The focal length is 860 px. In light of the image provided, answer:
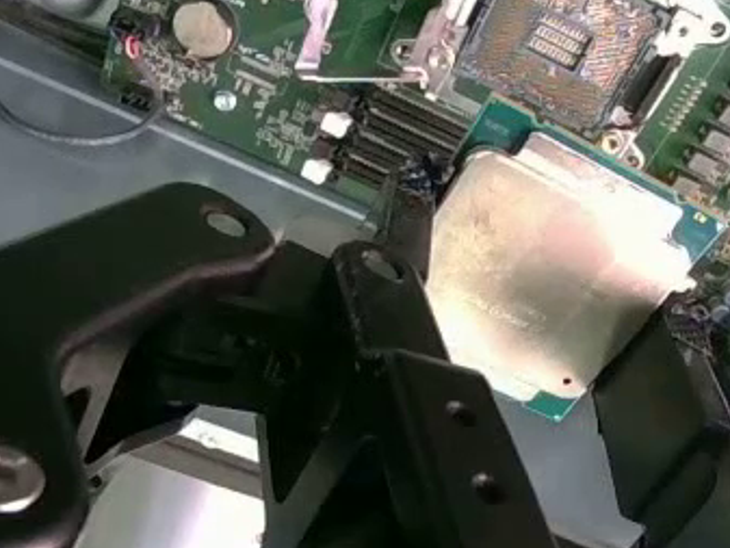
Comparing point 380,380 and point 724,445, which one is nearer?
point 380,380

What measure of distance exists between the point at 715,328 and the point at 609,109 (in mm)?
113

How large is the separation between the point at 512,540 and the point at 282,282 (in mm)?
51

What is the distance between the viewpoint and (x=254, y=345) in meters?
0.11

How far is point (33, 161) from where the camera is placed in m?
0.29

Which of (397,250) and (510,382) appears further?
(510,382)

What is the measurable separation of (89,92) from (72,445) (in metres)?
0.28

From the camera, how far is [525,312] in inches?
5.94

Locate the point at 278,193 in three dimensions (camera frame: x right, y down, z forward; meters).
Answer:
(-0.032, -0.030, 0.332)

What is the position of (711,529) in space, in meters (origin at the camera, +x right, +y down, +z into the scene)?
(0.044, 0.032, 0.102)

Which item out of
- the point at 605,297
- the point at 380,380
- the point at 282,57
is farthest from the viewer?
the point at 282,57

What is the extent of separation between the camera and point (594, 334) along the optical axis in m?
0.15

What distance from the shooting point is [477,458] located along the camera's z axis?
0.267 feet

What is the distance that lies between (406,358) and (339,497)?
0.65 inches

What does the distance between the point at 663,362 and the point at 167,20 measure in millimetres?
238

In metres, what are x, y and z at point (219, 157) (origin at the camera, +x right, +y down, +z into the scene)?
(-0.053, -0.043, 0.333)

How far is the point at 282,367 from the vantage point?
0.11 metres

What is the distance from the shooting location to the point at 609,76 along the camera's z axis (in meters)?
0.30

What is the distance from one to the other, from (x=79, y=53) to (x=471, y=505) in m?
0.31

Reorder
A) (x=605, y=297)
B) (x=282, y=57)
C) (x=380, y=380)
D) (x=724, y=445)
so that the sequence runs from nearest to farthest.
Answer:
(x=380, y=380) → (x=724, y=445) → (x=605, y=297) → (x=282, y=57)

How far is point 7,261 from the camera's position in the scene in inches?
3.48

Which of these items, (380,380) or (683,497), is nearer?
(380,380)

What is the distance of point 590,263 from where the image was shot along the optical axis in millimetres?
145
